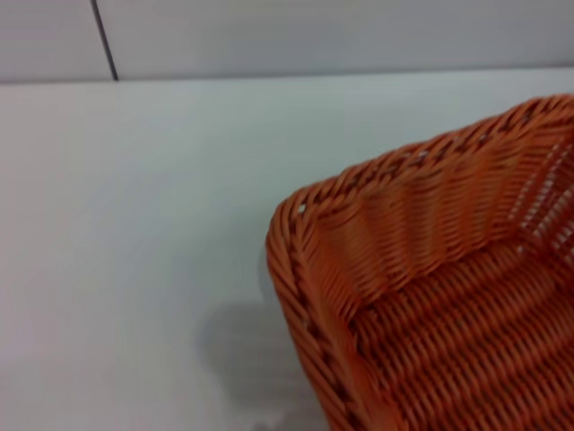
Operator: From the spot at (445, 279), how far is the spot at (374, 105), in m? Return JSON.
Robot: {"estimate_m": 0.166}
Operator: Guess how far the spot at (20, 48) is from the lens. (in m) Return JSON.
Robot: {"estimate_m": 0.420}
Operator: I'm trying to figure out how much farther back the spot at (307, 95) is than the spot at (79, 249). Any idea, in m? Return JSON.
Robot: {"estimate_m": 0.085}
